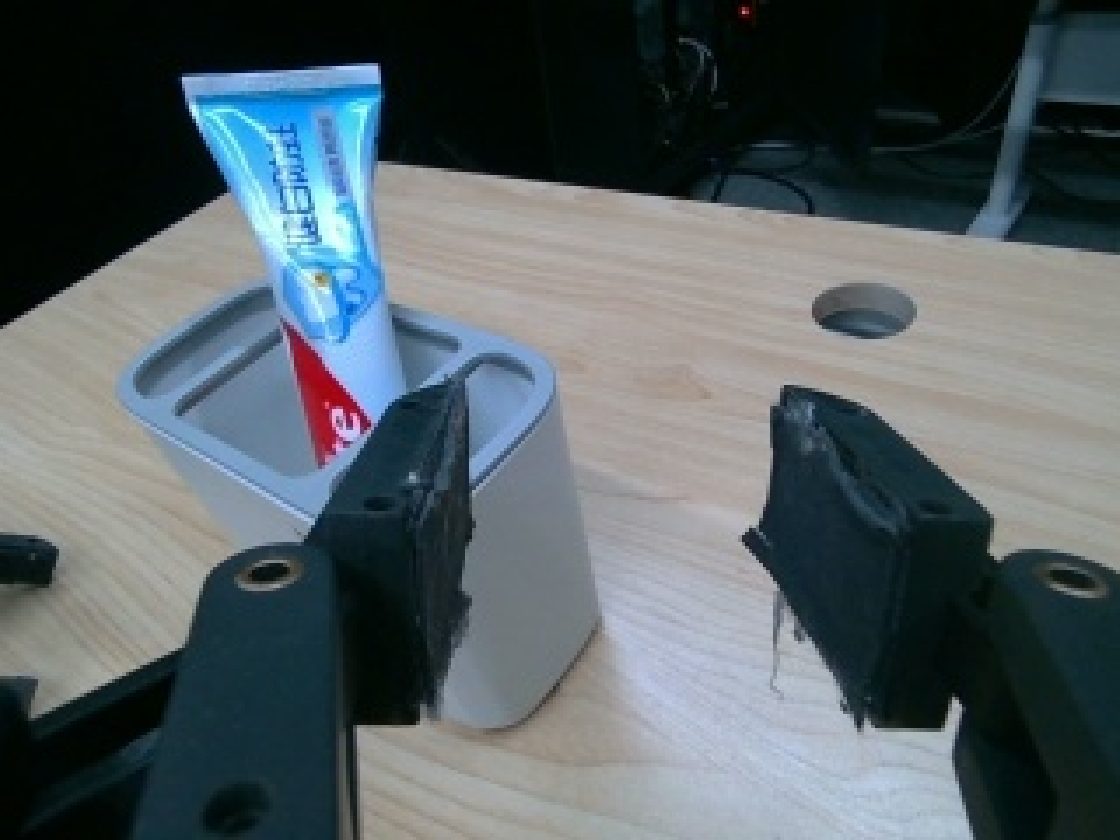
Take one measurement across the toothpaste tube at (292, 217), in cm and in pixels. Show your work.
Actual size: about 11.3 cm
Edge pixels: (281, 72), (309, 435)
Size in pixels = sqrt((309 - 281)^2 + (435 - 72)^2) = 364 px
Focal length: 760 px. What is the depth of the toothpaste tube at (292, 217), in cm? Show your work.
Distance = focal length * actual size / size in pixels = 760 * 11.3 / 364 = 23.6 cm
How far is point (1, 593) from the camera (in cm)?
34.9
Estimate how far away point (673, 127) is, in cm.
173.9
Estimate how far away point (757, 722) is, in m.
0.243
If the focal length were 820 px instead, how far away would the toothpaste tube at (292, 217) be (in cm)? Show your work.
Distance = focal length * actual size / size in pixels = 820 * 11.3 / 364 = 25.5 cm
